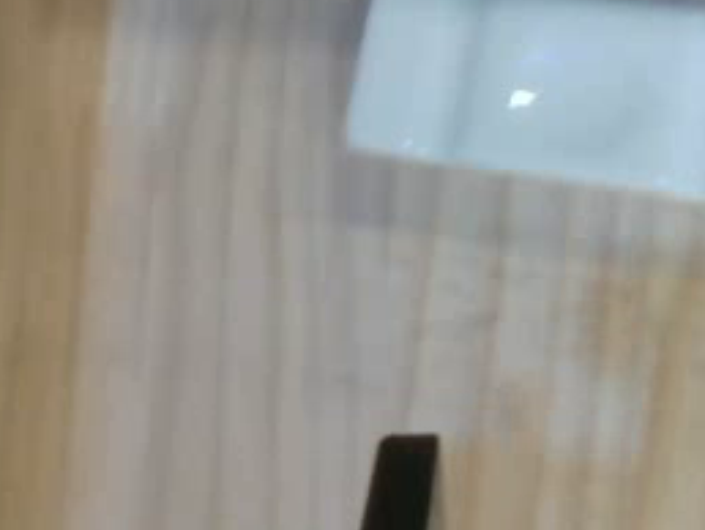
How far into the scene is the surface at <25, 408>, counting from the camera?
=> Approx. 0.429 meters
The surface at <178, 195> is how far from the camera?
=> Approx. 0.411 meters
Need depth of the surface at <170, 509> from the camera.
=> Approx. 0.416 meters
